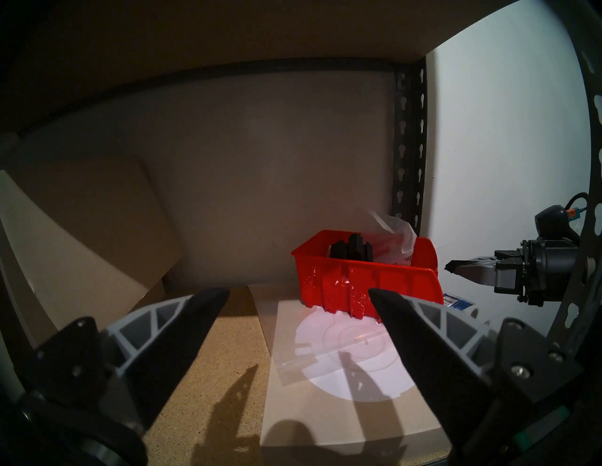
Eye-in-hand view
the surface at [371, 95] or the surface at [275, 320] farther away:
the surface at [371, 95]
the surface at [328, 178] or the black ridged block near [352, 249] farther away:
the surface at [328, 178]
the surface at [99, 100] or the surface at [429, 285] farther away:
the surface at [99, 100]
the bin near [367, 280] or the surface at [363, 378] farther away:
the bin near [367, 280]
the surface at [148, 61] depth from viewpoint:
24.1 centimetres
spatial distance the bin near [367, 280] to the black ridged block near [352, 249]:
3.5 centimetres
